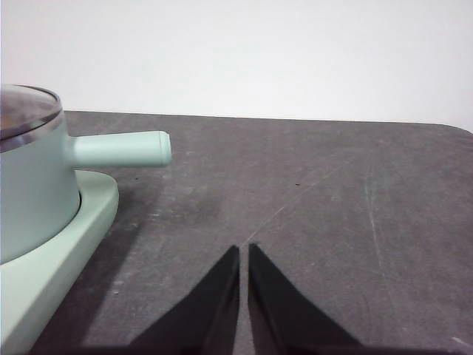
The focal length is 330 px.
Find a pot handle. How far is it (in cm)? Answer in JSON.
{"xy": [135, 148], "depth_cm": 27.8}
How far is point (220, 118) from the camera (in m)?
0.720
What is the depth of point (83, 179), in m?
0.345
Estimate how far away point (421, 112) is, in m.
0.714
